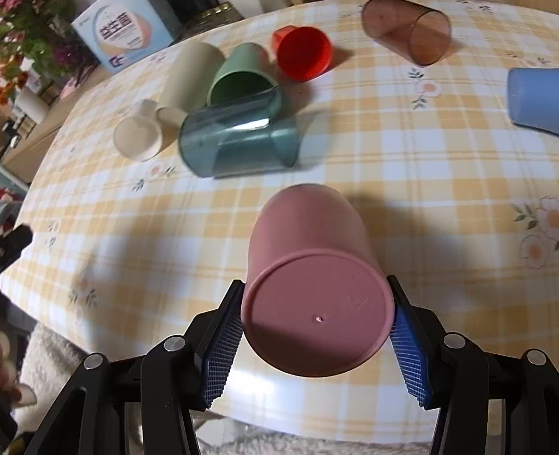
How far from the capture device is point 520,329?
136 millimetres

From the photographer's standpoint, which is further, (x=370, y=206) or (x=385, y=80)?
(x=385, y=80)

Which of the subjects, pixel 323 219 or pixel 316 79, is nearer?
pixel 323 219

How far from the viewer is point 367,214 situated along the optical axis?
0.213m

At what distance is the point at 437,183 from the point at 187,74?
295 millimetres

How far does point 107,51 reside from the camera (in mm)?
621

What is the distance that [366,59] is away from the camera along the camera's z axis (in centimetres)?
29.2

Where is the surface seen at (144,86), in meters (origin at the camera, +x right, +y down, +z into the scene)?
(-0.266, -0.261, 0.470)

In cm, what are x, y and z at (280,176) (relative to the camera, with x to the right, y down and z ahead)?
(0.1, -4.5, 25.6)

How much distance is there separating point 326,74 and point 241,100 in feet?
0.440

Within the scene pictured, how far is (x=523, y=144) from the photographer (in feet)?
0.604

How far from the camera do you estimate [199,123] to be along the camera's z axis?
232mm

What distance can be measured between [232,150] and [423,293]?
0.582 feet

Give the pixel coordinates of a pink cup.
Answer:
[313,281]

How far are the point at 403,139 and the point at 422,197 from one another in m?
0.060

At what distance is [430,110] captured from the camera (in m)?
0.232

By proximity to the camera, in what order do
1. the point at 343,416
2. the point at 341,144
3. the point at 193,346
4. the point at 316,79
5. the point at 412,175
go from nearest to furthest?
the point at 193,346, the point at 343,416, the point at 412,175, the point at 341,144, the point at 316,79

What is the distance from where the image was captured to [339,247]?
0.297 ft
